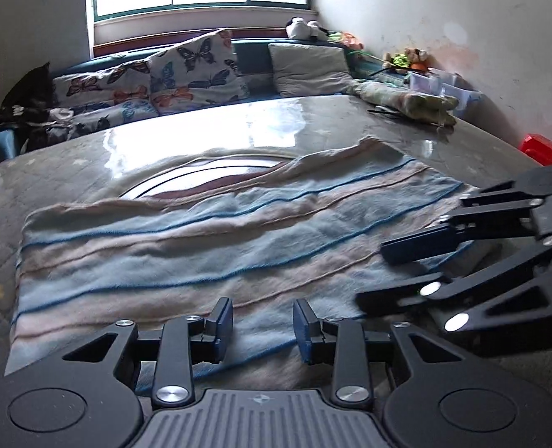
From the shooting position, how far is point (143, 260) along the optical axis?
188mm

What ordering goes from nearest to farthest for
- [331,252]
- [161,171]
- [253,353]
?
[253,353] < [331,252] < [161,171]

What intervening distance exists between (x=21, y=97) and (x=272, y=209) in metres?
1.869

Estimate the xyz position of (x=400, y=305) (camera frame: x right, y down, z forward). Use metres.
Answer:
(0.059, 0.039, 0.136)

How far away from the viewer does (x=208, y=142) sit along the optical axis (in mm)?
389

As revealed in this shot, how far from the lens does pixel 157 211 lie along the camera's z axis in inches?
9.83

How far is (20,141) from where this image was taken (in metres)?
1.023

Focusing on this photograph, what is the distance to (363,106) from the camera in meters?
0.573

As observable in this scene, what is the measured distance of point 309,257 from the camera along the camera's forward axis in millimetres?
214

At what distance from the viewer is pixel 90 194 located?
284 millimetres

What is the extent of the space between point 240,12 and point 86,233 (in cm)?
281.0

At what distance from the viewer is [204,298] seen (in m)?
0.176

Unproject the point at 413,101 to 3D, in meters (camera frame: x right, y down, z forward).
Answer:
(0.254, -0.225, 0.498)

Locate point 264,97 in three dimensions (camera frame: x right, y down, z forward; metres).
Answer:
(-0.067, -0.798, 1.842)

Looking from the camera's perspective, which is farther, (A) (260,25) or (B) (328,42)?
(A) (260,25)

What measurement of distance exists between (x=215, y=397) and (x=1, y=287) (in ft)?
0.772

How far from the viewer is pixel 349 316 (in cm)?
17.2

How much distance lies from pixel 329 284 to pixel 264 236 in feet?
0.201

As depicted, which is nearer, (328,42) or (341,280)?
(341,280)

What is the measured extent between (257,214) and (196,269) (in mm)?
73

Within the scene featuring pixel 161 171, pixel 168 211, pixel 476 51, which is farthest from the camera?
pixel 476 51

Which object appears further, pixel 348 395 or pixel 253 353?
pixel 253 353

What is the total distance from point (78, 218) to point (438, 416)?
0.837 feet
